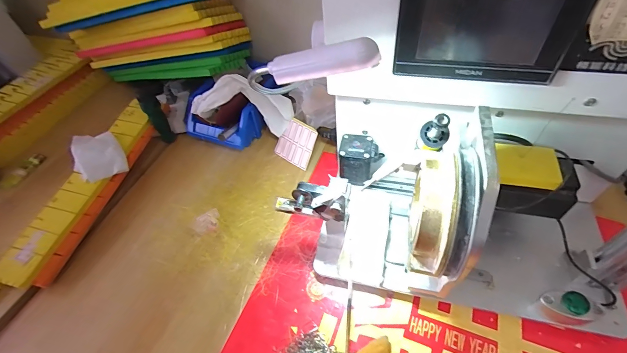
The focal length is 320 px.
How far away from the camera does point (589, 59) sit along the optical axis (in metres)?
0.260

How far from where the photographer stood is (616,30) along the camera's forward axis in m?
0.238

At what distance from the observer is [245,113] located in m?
0.535

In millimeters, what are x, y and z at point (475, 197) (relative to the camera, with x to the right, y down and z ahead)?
(125, 16, 245)

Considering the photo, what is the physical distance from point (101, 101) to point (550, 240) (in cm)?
92.1

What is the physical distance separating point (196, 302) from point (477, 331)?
1.129 ft

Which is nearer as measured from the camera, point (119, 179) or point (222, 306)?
point (222, 306)

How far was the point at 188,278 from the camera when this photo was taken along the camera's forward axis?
0.435 meters

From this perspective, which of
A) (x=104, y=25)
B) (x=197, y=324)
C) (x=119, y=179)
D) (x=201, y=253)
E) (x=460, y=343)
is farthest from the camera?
(x=104, y=25)

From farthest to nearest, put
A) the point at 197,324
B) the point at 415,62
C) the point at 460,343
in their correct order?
the point at 197,324, the point at 460,343, the point at 415,62

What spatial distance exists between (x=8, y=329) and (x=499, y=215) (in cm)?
67.9

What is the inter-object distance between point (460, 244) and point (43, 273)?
0.533m

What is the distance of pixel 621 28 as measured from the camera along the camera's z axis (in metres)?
0.236

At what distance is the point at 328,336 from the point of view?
0.376 metres

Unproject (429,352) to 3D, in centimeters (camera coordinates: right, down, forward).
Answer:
(13.0, 19.7, 35.7)

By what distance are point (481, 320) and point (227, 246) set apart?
13.28 inches

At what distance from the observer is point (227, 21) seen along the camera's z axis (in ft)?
1.807

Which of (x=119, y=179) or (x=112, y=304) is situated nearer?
(x=112, y=304)

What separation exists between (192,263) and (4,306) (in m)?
0.255

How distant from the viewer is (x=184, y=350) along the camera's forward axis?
1.251ft

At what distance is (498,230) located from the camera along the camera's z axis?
425 mm

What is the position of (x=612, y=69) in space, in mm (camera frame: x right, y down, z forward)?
(245, -88, 262)

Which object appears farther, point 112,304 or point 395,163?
point 112,304
